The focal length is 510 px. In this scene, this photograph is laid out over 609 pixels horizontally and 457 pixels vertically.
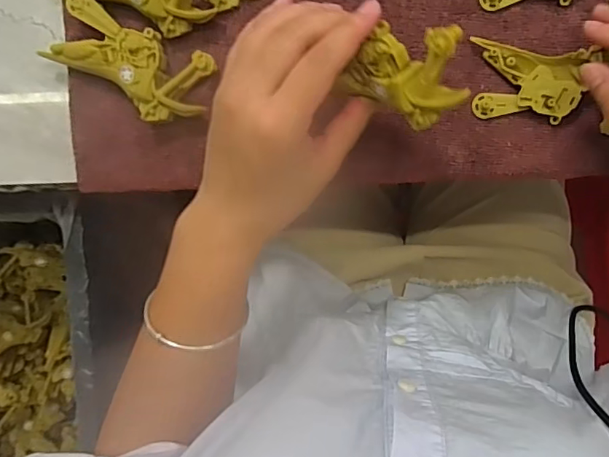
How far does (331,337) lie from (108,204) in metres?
0.273

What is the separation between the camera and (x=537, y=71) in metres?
0.305

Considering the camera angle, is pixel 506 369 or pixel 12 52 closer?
pixel 506 369

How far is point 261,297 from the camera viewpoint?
44.3 centimetres

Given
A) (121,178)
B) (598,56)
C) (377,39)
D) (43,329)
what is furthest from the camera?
(43,329)

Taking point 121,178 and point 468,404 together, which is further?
point 121,178

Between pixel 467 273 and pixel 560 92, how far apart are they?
0.233 meters

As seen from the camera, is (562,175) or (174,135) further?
(174,135)

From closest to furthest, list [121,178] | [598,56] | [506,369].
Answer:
[598,56], [506,369], [121,178]

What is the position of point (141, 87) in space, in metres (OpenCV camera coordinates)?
(-0.095, -0.087, 0.342)

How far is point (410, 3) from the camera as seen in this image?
325 millimetres

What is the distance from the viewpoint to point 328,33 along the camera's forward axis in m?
0.246

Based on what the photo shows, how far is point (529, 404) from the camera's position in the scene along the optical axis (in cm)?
27.5

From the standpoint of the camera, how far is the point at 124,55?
0.348 m

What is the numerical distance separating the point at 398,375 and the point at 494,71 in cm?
20.4

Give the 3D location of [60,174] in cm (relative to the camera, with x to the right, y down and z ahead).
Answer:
(-15.8, -3.6, 38.6)

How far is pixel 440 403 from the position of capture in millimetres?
271

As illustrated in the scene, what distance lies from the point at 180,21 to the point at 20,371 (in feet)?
1.729

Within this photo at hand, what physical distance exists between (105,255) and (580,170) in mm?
416

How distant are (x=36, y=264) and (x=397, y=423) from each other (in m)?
0.534

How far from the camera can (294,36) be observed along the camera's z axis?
249 millimetres

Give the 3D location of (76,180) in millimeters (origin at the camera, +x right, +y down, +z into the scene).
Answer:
(-147, -32, 383)

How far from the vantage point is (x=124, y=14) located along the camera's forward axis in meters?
0.364
